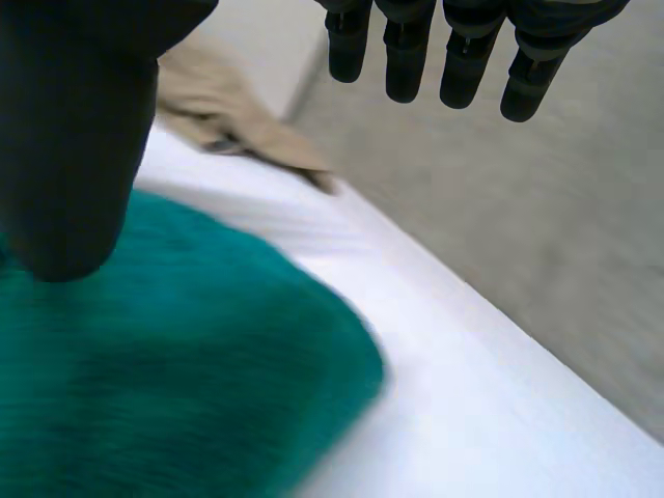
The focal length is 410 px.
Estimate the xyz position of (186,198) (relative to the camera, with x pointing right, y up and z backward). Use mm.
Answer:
(-133, 44, -384)

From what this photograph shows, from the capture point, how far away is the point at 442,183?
2.237 ft

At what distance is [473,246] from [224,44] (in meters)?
0.587

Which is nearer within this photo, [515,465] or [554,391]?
[515,465]

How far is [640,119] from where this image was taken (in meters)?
0.518

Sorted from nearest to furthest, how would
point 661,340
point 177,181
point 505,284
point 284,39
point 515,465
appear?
point 515,465 < point 177,181 < point 661,340 < point 505,284 < point 284,39

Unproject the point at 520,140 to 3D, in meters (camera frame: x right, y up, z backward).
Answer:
(0.287, 0.157, -0.608)

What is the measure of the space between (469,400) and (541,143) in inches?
16.53

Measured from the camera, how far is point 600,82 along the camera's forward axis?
54.5 centimetres

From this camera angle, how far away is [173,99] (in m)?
0.508

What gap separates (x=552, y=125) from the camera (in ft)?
1.907

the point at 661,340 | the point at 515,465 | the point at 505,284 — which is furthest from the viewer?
the point at 505,284

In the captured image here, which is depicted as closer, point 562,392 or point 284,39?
point 562,392

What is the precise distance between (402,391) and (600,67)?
1.732ft

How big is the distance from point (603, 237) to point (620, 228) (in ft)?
0.072

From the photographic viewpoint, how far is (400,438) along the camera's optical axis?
0.257 metres

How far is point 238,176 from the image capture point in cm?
50.0

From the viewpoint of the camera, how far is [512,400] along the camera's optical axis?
0.379 meters

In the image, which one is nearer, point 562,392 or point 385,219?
point 562,392

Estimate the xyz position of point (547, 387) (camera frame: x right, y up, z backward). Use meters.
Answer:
(0.246, -0.159, -0.455)

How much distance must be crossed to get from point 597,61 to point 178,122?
1.842 ft

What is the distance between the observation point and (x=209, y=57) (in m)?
0.597

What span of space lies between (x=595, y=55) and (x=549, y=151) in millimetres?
136
